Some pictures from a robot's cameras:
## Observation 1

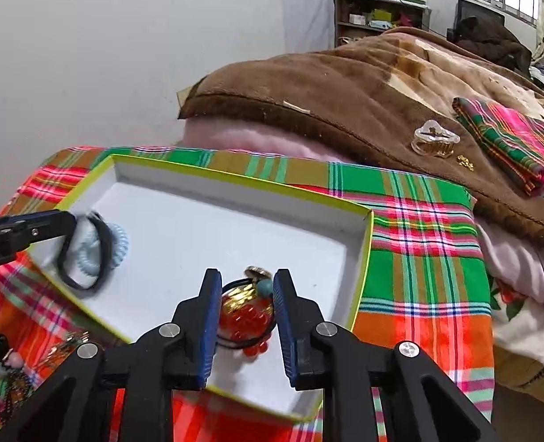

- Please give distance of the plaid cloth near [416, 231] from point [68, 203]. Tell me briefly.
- It's about 33.5 cm.
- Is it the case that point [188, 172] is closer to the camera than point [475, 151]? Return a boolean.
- True
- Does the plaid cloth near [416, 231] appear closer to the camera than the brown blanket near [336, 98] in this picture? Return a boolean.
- True
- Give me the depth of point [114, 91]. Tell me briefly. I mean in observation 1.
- Depth: 75.7 cm.
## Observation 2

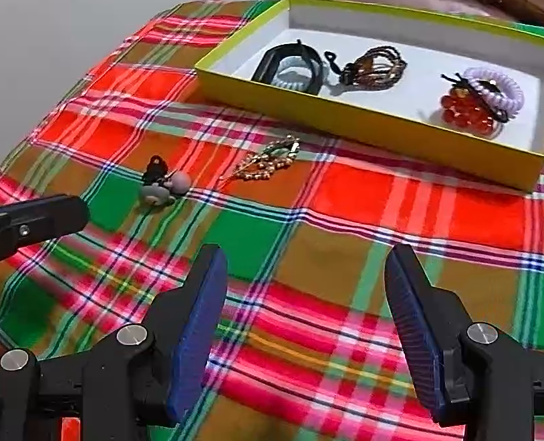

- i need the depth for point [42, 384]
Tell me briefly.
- Maybe 7.2 cm.
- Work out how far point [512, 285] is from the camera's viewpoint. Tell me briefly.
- Point [512, 285] sits about 18.7 cm away.
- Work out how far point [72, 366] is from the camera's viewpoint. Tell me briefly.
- About 7.8 cm.
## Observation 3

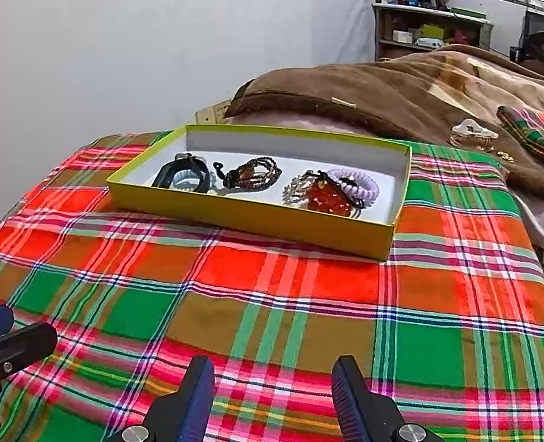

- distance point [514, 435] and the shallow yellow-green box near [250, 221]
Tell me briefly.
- That's roughly 24.1 cm.
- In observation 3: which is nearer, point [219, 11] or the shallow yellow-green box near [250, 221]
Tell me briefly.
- Pretty sure it's the shallow yellow-green box near [250, 221].
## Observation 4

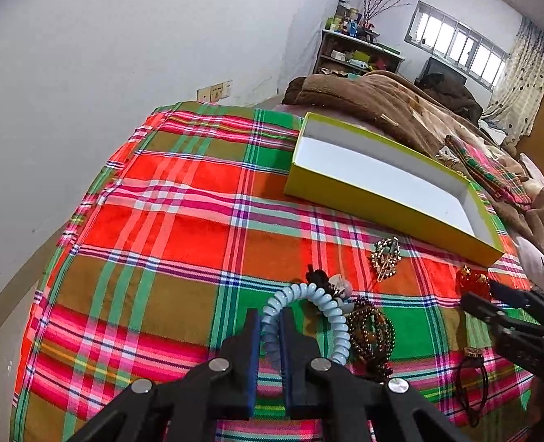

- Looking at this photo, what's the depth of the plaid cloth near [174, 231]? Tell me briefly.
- About 18.0 cm.
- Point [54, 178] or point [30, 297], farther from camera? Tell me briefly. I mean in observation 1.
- Point [54, 178].
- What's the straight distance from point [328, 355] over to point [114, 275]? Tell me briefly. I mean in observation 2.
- It's about 14.1 cm.
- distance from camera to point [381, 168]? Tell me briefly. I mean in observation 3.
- Point [381, 168] sits about 36.4 cm away.
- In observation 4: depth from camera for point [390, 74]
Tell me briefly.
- Approximately 137.3 cm.
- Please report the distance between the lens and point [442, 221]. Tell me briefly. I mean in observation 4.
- Depth: 20.5 cm.
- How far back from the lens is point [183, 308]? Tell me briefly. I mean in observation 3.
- Approximately 23.0 cm.
